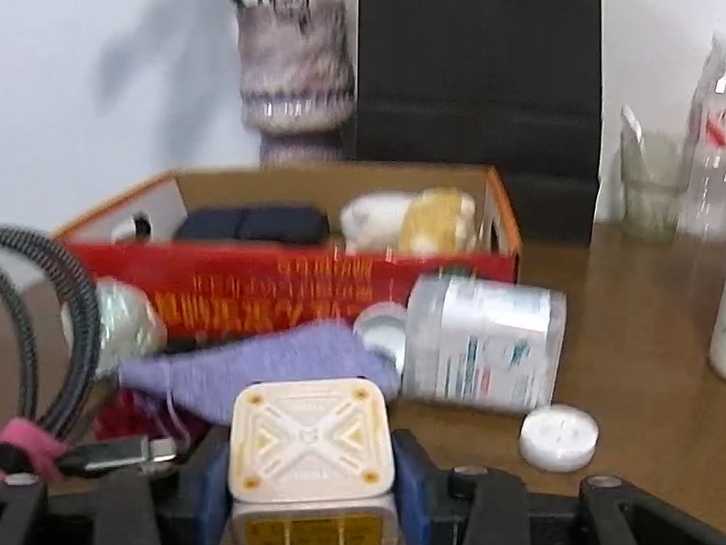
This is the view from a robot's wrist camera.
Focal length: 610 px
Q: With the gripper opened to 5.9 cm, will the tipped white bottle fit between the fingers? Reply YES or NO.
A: NO
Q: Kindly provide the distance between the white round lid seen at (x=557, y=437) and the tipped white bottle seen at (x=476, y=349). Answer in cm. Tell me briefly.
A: Best guess: 6.2 cm.
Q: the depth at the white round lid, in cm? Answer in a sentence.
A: I'd say 28.5 cm.
